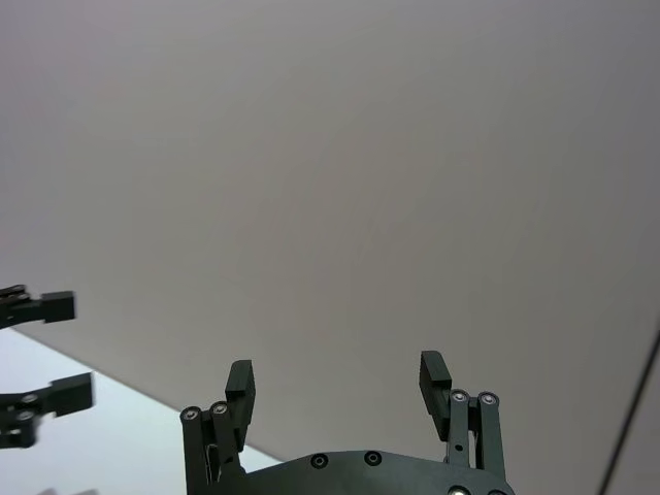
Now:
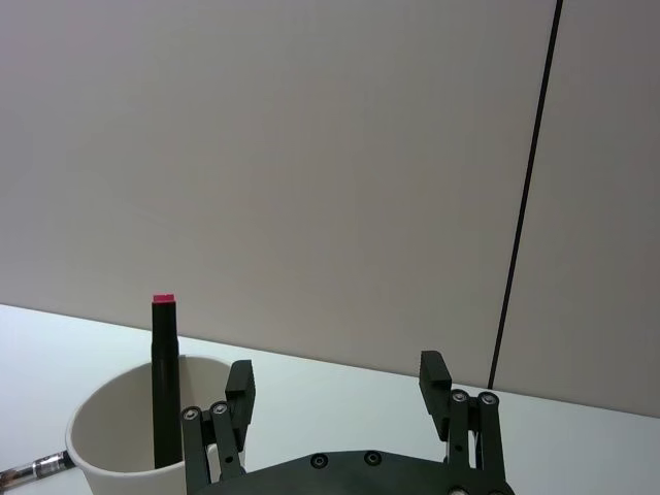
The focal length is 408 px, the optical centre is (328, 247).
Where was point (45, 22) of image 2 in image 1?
[162, 94]
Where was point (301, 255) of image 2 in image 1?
[359, 376]
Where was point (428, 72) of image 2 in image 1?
[547, 220]
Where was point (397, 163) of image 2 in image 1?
[491, 306]
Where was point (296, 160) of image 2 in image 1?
[377, 276]
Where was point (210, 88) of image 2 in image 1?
[303, 184]
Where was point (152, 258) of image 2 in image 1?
[199, 336]
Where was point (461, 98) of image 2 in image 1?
[581, 255]
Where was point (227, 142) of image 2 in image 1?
[307, 241]
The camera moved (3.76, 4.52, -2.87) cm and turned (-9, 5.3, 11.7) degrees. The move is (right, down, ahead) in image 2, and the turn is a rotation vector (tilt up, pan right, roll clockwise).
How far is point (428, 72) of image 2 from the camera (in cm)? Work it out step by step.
Match in image 1: (547, 220)
Lens distortion: small
Without the rotation = (547, 220) rotated by (9, -5.3, -11.7) degrees = (490, 117)
Disparity in x = 490 - 428 = 62 px
Pixels from centre = 490 - 328 = 162 px
Depth = (focal length · move right - pixels from centre · move ahead) / disparity = (408 · 3.76 - 162 · (-2.87)) / 62 = (1534.08 - (-464.94)) / 62 = 1999.02 / 62 = 32.2 cm
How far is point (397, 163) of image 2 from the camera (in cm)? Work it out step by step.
Match in image 1: (491, 306)
Lens distortion: small
Without the rotation = (491, 306) rotated by (9, -5.3, -11.7) degrees = (450, 212)
Disparity in x = 450 - 397 = 53 px
Pixels from centre = 450 - 328 = 122 px
Depth = (focal length · move right - pixels from centre · move ahead) / disparity = (408 · 3.76 - 122 · (-2.87)) / 53 = (1534.08 - (-350.14)) / 53 = 1884.22 / 53 = 35.6 cm
